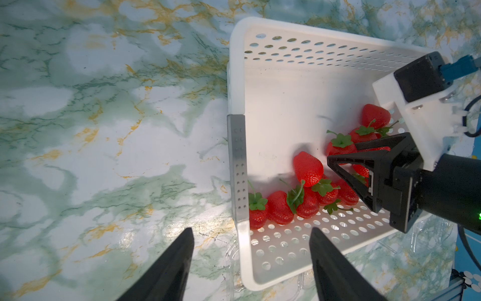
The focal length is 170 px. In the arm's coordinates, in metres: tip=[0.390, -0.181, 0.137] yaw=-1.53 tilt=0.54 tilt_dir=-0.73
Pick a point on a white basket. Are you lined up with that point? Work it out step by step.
White basket: at (298, 96)
Where the gripper would land: (210, 177)
Offset right in the picture ≈ 0.123 m
Offset up in the picture ≈ 0.097 m
Picture right, in the arm's axes = (cos(yaw), sin(yaw)) = (cos(-1.53), sin(-1.53)) = (0.041, -0.999)
Picture up, in the arm's axes = (-sin(yaw), cos(yaw)) = (0.999, 0.041)
Move = offset right · picture right + offset up · picture up = 0.123 · (0.041, -0.999) + 0.097 · (0.999, 0.041) = (0.102, -0.119) m
Goal = tip + move = (0.390, -0.181) + (0.102, -0.119) = (0.492, -0.300) m
Length of the move = √(0.102² + (-0.119)²) = 0.157 m
Lined up (within 0.02 m)? 0.157 ≥ 0.02, so no
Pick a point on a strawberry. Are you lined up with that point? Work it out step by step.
Strawberry: at (308, 166)
Where the gripper would land: (210, 177)
Offset right in the picture ≈ 0.126 m
Offset up in the picture ≈ 0.008 m
Picture right, in the arm's axes = (cos(yaw), sin(yaw)) = (cos(-1.53), sin(-1.53)) = (0.041, -0.999)
Picture up, in the arm's axes = (-sin(yaw), cos(yaw)) = (0.999, 0.041)
Move = offset right · picture right + offset up · picture up = 0.126 · (0.041, -0.999) + 0.008 · (0.999, 0.041) = (0.013, -0.126) m
Goal = tip + move = (0.390, -0.181) + (0.013, -0.126) = (0.403, -0.307) m
Length of the move = √(0.013² + (-0.126)²) = 0.127 m
Lined up (within 0.02 m)? 0.127 ≥ 0.02, so no
